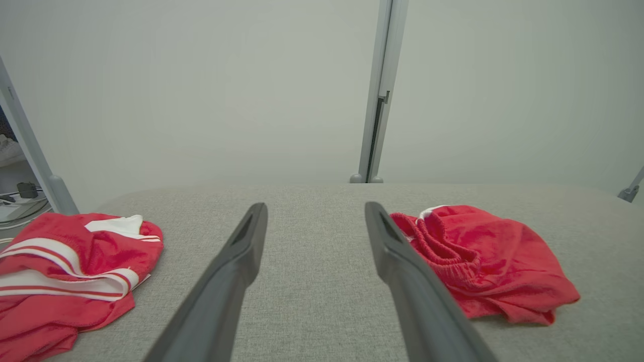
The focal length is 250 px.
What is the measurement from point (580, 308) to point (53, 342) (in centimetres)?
49.4

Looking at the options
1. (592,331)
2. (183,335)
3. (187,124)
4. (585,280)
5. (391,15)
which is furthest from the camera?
(187,124)

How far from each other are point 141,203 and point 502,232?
0.517m

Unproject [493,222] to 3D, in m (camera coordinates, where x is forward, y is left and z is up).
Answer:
(0.259, -0.183, -0.033)

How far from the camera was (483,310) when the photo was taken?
221mm

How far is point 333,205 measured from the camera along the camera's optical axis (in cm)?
40.3

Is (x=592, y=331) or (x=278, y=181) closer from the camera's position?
(x=592, y=331)

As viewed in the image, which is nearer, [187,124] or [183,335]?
[183,335]

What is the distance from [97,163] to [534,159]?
4.654 feet

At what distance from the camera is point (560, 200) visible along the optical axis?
1.520 ft

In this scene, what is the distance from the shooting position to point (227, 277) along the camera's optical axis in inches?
2.73

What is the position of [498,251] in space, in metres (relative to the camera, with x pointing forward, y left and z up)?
(0.239, -0.174, -0.059)

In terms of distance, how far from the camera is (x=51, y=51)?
58.0 centimetres

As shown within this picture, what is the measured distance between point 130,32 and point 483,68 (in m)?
0.927

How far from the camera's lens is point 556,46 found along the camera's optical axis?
2.121 ft

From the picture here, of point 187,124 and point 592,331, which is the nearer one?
point 592,331

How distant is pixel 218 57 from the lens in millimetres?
629

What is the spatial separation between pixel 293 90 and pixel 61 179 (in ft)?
2.596

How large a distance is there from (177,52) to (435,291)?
30.71 inches

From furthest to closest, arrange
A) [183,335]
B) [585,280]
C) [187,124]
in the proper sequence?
[187,124] > [585,280] > [183,335]

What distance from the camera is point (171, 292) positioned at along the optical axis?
248 mm

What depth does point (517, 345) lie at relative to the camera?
21.2 centimetres

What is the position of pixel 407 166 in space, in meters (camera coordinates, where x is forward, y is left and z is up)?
(0.811, -0.282, 0.085)
